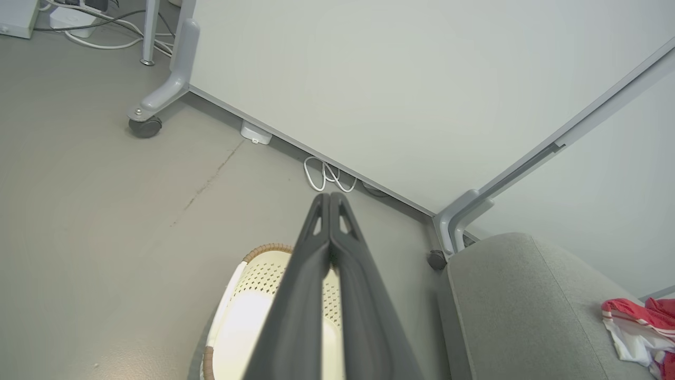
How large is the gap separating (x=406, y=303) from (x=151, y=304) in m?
0.60

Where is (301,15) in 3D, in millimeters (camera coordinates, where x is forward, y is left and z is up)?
(583, 82, 381)

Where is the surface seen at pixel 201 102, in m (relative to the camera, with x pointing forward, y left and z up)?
(0.802, 0.426, 0.248)

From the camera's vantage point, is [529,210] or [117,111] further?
[529,210]

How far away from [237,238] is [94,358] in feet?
0.95

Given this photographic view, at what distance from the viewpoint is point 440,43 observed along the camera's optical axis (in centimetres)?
59.6

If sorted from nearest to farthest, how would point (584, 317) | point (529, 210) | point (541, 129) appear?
point (584, 317)
point (541, 129)
point (529, 210)

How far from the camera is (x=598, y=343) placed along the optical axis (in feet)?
1.30

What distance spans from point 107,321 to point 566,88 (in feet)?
3.51

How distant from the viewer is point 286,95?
709mm

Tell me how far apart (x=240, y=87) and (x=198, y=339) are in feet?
1.96

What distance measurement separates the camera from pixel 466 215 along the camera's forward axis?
3.079 feet

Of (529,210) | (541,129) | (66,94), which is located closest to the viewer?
(66,94)

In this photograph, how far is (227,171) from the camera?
0.68 m

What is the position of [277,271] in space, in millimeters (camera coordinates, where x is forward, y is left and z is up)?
(472, 110, -166)

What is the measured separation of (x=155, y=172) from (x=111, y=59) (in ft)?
1.46

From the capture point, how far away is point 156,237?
48.9 centimetres

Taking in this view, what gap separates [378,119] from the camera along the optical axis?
73.2cm

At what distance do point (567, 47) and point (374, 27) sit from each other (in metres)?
0.45

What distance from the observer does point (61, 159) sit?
1.591 ft

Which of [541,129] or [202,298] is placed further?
[541,129]

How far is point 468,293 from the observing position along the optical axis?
61.1cm
